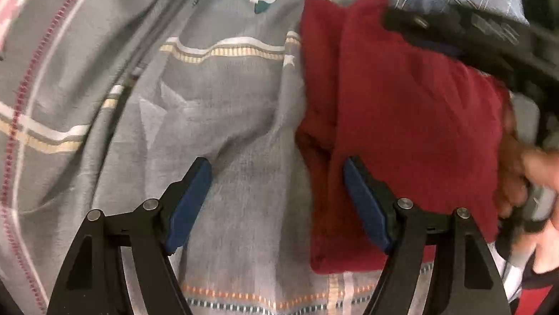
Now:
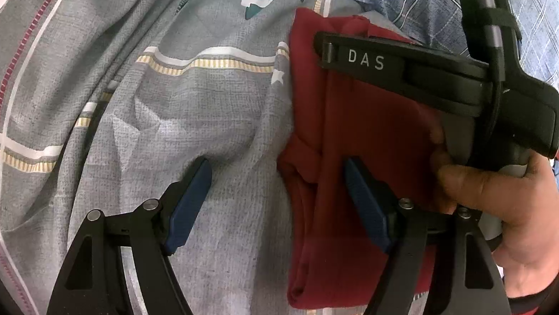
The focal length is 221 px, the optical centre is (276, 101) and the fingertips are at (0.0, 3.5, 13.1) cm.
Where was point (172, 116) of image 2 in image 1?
[196, 97]
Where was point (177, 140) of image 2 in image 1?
[201, 118]
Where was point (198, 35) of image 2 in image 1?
[214, 27]
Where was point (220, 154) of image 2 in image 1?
[242, 128]
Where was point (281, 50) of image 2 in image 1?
[290, 38]
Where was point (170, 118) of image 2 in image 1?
[194, 99]
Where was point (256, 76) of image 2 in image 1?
[271, 62]
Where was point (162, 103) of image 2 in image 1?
[186, 86]
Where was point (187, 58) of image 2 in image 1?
[206, 47]
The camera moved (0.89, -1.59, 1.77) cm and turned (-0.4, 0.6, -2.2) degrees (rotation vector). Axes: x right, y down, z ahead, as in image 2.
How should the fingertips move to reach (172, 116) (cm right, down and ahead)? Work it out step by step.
In image 1: (196, 97)
Lens distortion: too large to triangulate
Estimated depth ≈ 13.3 cm
Right of the camera ≈ -6.8 cm
Down from the camera ≈ 1.0 cm
From the fingertips = (right, down, depth) - fingertips = (-6.8, 1.0, 13.3) - (0.0, 3.5, 13.1) = (-6.8, -2.5, 0.2) cm
Between the fingers? no
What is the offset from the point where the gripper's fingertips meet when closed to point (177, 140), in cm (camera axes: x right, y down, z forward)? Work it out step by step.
In image 1: (201, 118)
Lens distortion: too large to triangulate
Estimated depth ≈ 12.5 cm
Right of the camera ≈ -6.1 cm
Down from the camera ≈ 2.4 cm
From the fingertips = (right, down, depth) - fingertips = (-6.1, 2.4, 12.5) - (0.0, 3.5, 13.1) = (-6.1, -1.1, -0.6) cm
Between the fingers? no
